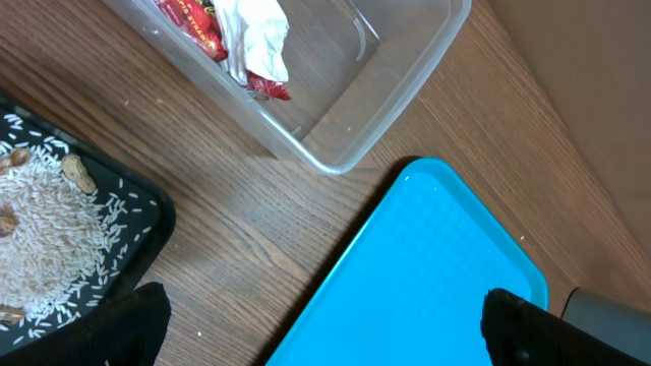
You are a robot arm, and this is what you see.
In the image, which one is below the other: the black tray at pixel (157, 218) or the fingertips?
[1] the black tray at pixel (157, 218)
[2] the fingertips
2
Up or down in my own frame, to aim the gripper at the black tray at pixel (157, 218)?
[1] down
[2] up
1
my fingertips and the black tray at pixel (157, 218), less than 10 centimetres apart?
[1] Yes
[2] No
2
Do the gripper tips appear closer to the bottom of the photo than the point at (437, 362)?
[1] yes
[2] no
2
